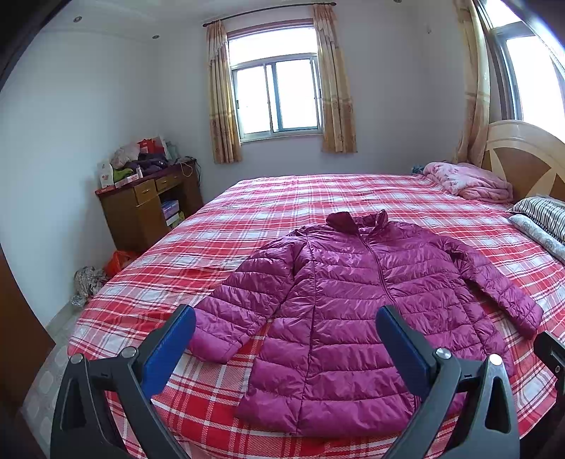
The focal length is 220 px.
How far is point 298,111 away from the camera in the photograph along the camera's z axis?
2.12 metres

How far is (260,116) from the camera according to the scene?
220.8 cm

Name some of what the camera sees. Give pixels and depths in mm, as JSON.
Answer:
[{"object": "magenta quilted puffer jacket", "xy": [357, 297], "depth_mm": 382}, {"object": "red plaid bed", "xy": [283, 201], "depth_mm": 1015}, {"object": "cluttered wooden desk", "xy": [148, 208], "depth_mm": 1653}]

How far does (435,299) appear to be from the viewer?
1.078 ft

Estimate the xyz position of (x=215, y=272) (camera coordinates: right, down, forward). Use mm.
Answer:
(-178, 75, 538)

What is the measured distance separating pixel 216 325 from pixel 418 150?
2.58 m

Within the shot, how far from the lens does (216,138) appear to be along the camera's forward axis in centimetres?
217.5

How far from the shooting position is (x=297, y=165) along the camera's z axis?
2315 mm

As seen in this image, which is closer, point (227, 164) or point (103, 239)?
point (103, 239)

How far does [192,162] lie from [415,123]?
263.4 centimetres

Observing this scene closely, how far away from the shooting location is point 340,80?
172.0 centimetres

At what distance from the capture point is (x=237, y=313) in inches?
15.14

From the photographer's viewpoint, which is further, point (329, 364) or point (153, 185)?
point (153, 185)

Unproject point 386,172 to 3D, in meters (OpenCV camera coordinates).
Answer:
(1.145, -0.793, 2.150)

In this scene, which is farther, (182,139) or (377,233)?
(182,139)

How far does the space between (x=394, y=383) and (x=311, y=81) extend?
2.63 metres

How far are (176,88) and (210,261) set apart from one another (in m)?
2.71

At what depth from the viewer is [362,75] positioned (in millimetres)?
1708
